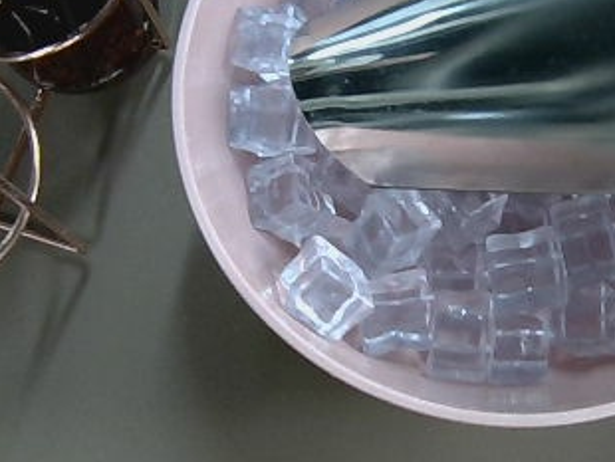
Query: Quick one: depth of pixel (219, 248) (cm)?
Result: Roughly 26.3 cm from the viewpoint.
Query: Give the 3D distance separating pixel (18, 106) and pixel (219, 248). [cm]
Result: Just about 13.9 cm.
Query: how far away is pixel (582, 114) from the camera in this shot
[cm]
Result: I'd estimate 25.6 cm.
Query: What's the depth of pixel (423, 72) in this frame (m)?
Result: Its depth is about 0.271 m.
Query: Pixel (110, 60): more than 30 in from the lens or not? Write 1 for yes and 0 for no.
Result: 0
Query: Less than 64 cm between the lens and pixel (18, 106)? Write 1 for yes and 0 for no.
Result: 1
